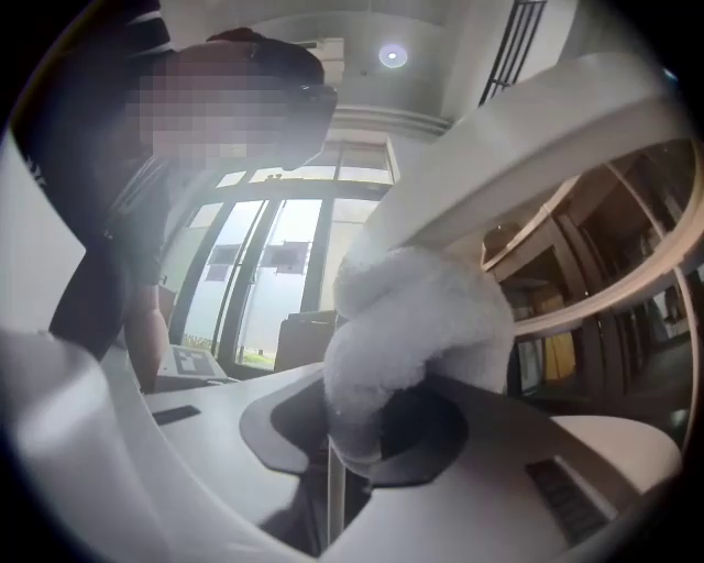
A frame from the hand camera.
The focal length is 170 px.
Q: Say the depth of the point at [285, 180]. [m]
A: approx. 2.349 m
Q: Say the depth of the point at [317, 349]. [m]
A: approx. 0.485 m
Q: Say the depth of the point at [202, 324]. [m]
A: approx. 1.408 m
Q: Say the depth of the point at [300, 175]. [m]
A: approx. 2.458 m
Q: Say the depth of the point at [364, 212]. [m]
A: approx. 2.211 m
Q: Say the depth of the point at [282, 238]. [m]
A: approx. 1.913 m
